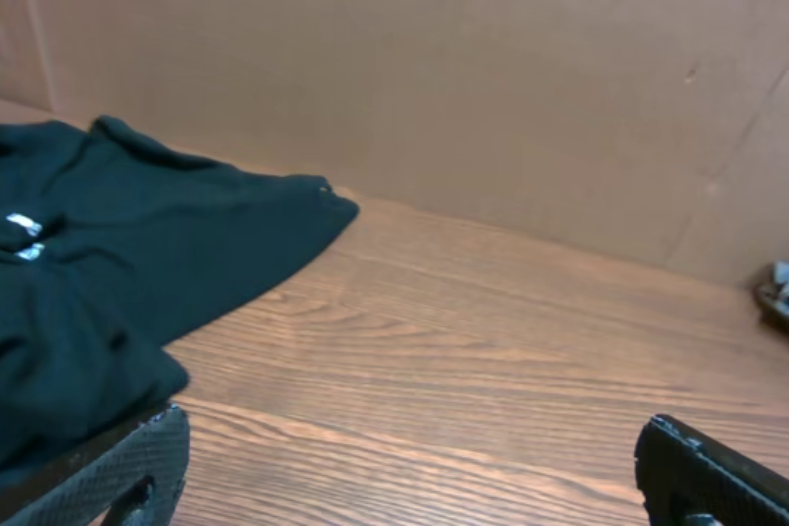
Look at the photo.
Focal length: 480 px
- Along the approach axis only, how far from the fingertips to the dark cloth at 176,234? No need to be exact.
- 29 cm
- Is the dark cloth at 176,234 sitting left or right of the fingertips?
- left
